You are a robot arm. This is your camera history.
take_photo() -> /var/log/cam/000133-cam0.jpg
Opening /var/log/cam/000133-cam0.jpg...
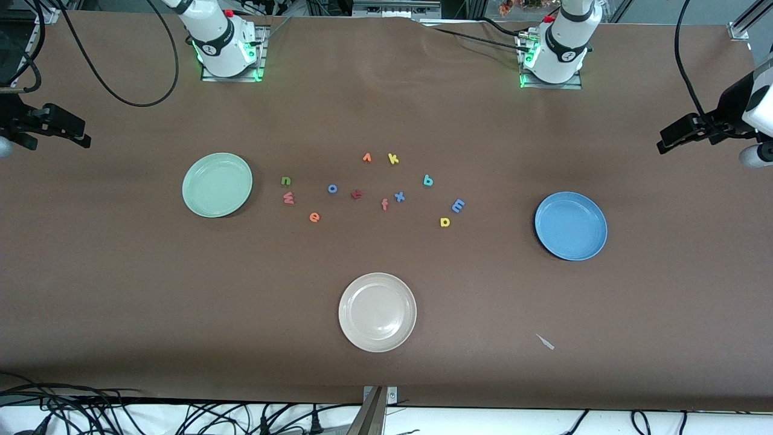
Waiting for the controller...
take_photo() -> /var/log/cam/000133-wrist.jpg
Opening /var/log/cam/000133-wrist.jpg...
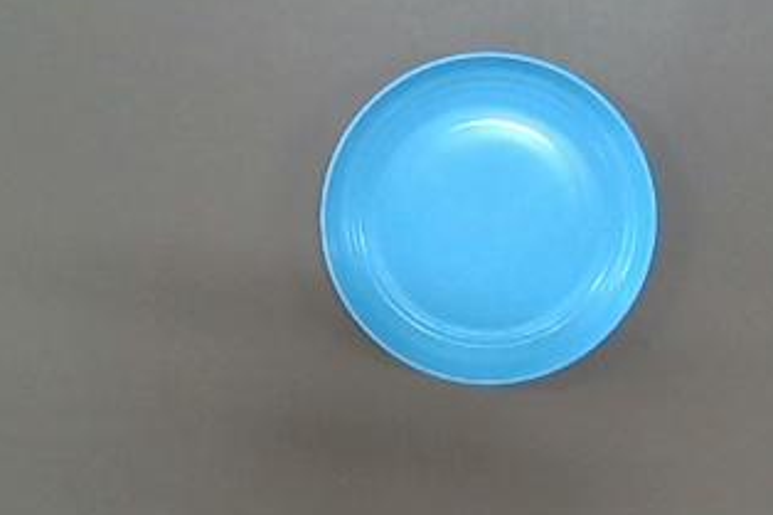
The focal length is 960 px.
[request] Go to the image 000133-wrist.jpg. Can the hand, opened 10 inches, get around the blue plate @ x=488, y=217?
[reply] yep
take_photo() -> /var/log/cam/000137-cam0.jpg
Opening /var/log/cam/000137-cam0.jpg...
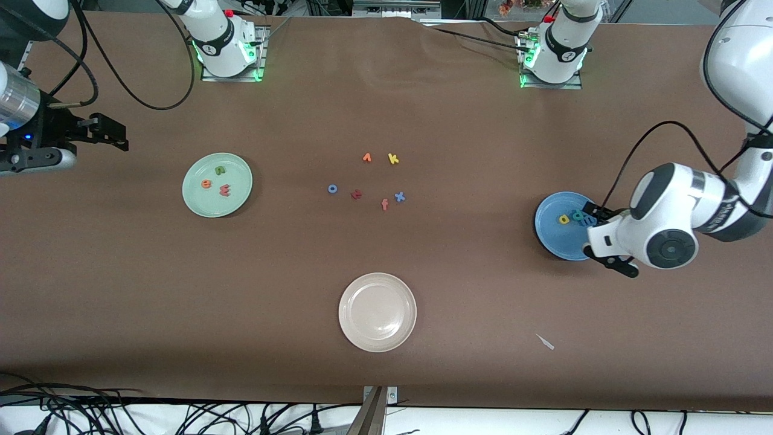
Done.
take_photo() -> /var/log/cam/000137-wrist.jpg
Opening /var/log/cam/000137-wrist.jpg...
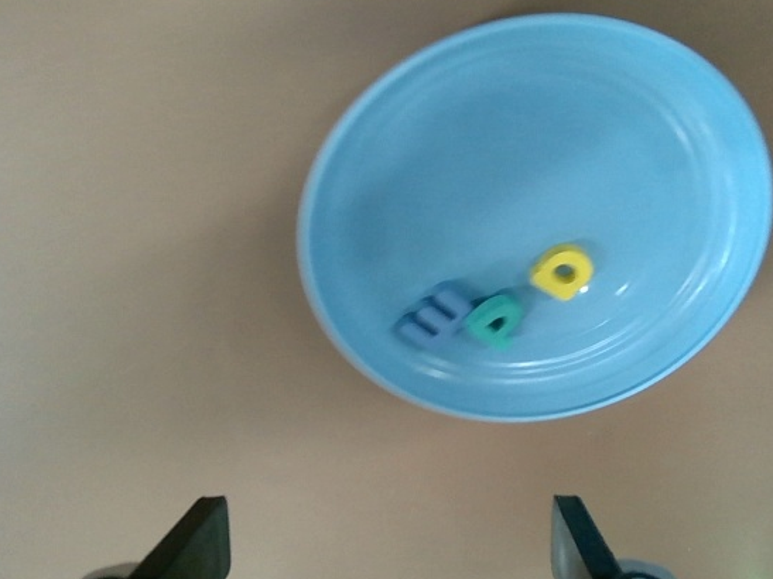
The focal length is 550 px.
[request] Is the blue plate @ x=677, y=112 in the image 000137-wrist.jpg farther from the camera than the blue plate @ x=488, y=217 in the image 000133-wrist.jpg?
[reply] nope
